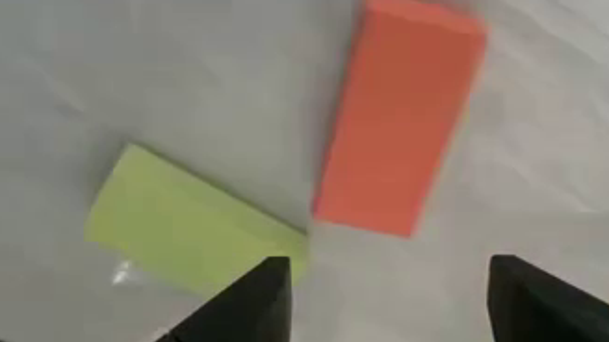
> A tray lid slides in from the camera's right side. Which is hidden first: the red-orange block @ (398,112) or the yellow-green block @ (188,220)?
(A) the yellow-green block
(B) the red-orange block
(B) the red-orange block
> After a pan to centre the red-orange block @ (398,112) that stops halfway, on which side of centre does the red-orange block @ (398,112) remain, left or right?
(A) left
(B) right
(B) right
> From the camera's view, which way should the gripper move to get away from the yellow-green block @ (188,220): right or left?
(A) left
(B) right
(B) right
